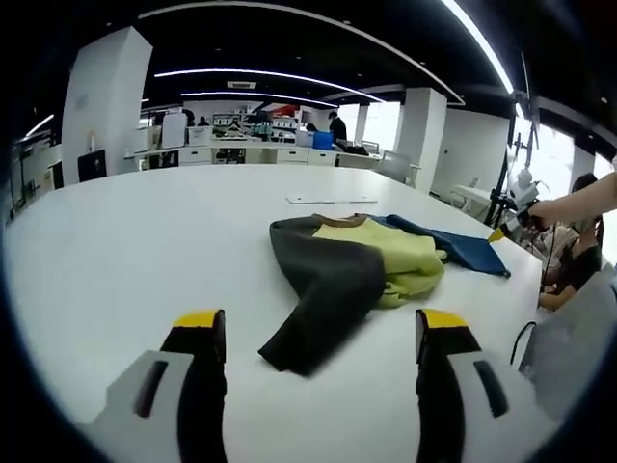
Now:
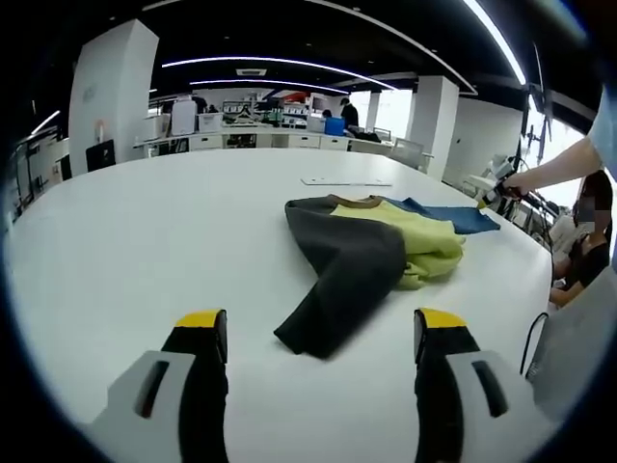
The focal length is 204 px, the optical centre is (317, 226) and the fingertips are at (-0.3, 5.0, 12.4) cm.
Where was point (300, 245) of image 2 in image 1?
[282, 267]
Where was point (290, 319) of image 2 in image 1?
[274, 339]
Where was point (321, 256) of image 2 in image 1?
[302, 278]
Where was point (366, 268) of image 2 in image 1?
[346, 289]
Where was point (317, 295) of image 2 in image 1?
[299, 316]
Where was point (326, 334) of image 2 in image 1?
[308, 353]
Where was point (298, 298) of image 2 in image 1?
[281, 319]
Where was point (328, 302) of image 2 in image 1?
[309, 323]
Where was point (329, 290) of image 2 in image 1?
[310, 311]
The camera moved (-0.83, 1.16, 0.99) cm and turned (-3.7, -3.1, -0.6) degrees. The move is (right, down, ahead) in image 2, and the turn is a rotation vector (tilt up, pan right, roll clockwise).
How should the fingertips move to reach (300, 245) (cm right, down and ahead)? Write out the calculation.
In image 1: (282, 267)
Lens distortion: small
With the camera's turn undone = (282, 267) rotated by (3.7, 3.1, 0.6) degrees = (293, 253)
Shift in y = 253 - 245 = 8 px, too small to triangulate
Depth ≈ 22.9 cm
Right of the camera = (x - centre x) * depth / focal length = (300 - 317) * 22.9 / 204 = -1.9 cm
Down from the camera = (y - centre y) * depth / focal length = (245 - 226) * 22.9 / 204 = 2.1 cm
From the fingertips = (right, down, depth) - fingertips = (-1.9, 2.1, 22.9) - (-0.3, 5.0, 12.4) = (-1.6, -2.9, 10.5) cm
Between the fingers? no
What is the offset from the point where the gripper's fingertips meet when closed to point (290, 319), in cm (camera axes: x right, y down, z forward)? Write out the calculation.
In image 1: (274, 339)
Lens distortion: too large to triangulate
Depth ≈ 15.3 cm
Right of the camera ≈ -2.2 cm
Down from the camera ≈ 7.6 cm
From the fingertips = (right, down, depth) - fingertips = (-2.2, 7.6, 15.3) - (-0.3, 5.0, 12.4) = (-1.9, 2.6, 2.9) cm
Between the fingers? no
